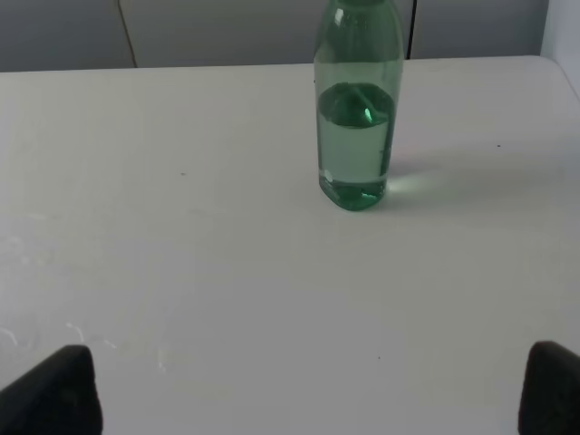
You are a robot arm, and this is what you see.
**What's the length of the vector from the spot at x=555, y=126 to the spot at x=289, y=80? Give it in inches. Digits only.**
11.4

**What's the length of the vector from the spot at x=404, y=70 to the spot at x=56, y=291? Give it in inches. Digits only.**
17.7

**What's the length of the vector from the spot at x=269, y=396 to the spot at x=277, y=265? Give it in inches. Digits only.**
4.4

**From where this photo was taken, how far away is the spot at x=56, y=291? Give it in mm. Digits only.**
448

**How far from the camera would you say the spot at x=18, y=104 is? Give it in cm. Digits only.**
61.5

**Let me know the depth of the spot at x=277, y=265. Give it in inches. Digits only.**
18.2

